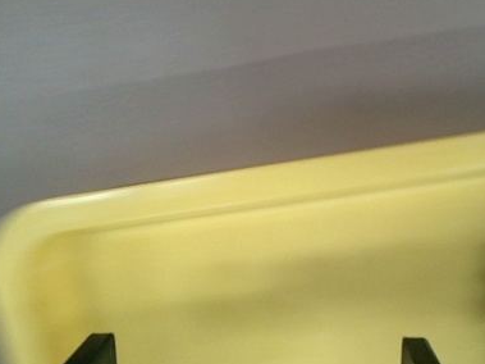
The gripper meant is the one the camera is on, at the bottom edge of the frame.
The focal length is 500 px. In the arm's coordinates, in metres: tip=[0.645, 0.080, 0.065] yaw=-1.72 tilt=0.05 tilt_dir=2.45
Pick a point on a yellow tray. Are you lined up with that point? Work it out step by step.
Yellow tray: at (260, 292)
Going straight down, the gripper lands at: (275, 274)
Gap right in the image ≈ -0.007 m
Gap up in the image ≈ -0.009 m
Image right, in the arm's axes = (cos(yaw), sin(yaw)) = (cos(-1.72), sin(-1.72)) = (-0.149, -0.989)
Image up, in the arm's axes = (-sin(yaw), cos(yaw)) = (0.989, -0.149)
Move = gap right * image right + gap up * image up = -0.007 * (-0.149, -0.989) + (-0.009) * (0.989, -0.149) = (-0.008, 0.008) m
New position = tip + move = (0.645, 0.080) + (-0.008, 0.008) = (0.637, 0.088) m
Distance to move = sqrt((-0.008)^2 + 0.008^2) = 0.011 m
Lined up (within 0.02 m)? 0.011 < 0.02, so yes
